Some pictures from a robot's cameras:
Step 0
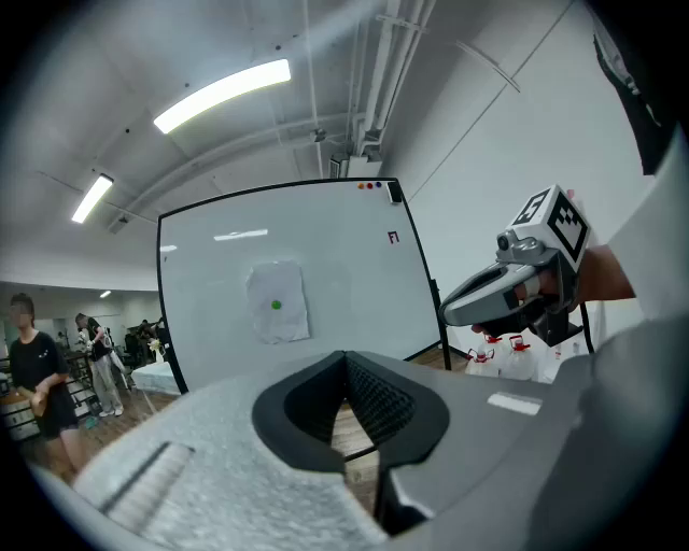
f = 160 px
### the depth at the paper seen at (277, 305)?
58.1 cm

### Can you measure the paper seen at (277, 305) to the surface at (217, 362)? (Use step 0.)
34.6 cm

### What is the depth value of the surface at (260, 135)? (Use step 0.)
168.5 cm

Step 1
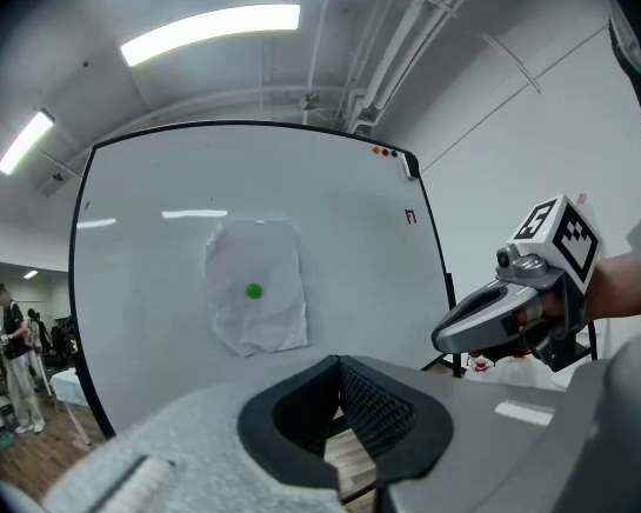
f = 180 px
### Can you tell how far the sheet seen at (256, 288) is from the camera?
39.2 cm

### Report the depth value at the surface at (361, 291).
48.7 cm

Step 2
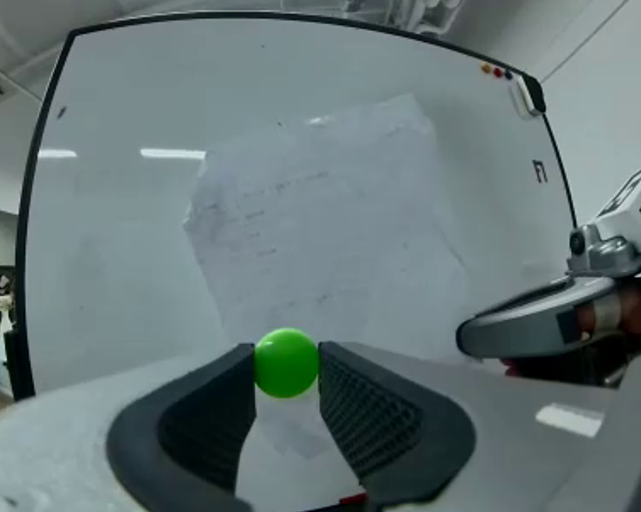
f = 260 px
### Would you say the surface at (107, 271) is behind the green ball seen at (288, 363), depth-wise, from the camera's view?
Yep

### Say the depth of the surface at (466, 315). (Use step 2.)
42.8 cm

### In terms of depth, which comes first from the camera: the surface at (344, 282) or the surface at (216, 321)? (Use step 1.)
The surface at (216, 321)

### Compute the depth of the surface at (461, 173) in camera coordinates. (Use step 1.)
121.5 cm

